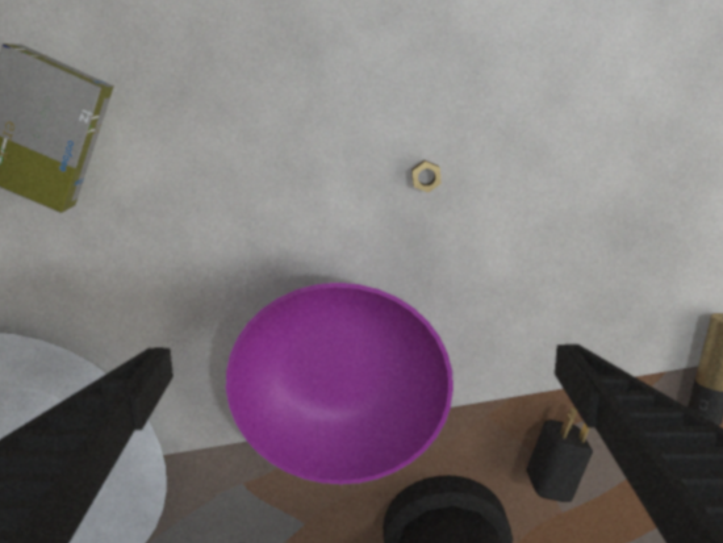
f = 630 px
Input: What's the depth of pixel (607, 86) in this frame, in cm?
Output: Close to 35 cm.
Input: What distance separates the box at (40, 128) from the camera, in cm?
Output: 34 cm.
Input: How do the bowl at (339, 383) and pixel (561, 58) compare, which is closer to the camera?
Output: Pixel (561, 58), it seems.
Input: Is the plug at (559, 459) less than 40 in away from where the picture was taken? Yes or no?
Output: yes
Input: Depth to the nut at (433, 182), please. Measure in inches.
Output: Around 14 in.
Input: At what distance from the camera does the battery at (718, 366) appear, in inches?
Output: I'd say 15 in.
